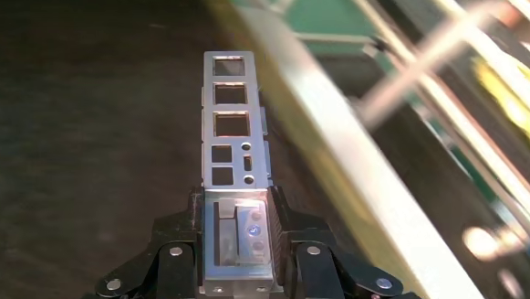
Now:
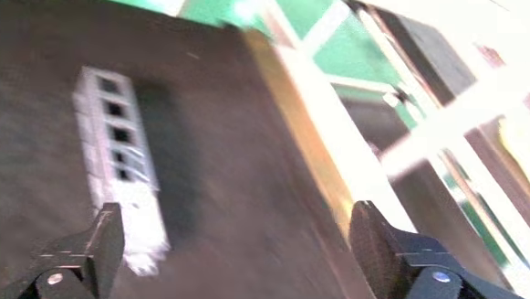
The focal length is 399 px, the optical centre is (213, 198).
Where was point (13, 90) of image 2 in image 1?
out of view
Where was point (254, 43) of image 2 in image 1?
[217, 6]
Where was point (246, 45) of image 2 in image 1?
[209, 9]
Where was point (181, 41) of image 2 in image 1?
[145, 13]
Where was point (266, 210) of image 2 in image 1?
hidden
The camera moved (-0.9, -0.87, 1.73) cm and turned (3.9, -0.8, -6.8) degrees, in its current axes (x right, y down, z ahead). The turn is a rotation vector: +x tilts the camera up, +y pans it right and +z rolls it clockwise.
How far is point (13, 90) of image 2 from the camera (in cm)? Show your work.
Same point in image 1: out of view, so can't triangulate
Depth: about 24.4 cm
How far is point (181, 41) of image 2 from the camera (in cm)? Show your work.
Same point in image 1: (145, 13)
Lens distortion: small
Without the rotation = (145, 13) rotated by (-3.9, 0.8, 6.8) degrees = (173, 39)
Disparity in x = 173 - 181 = -8 px, too small to triangulate
Depth: about 35.5 cm
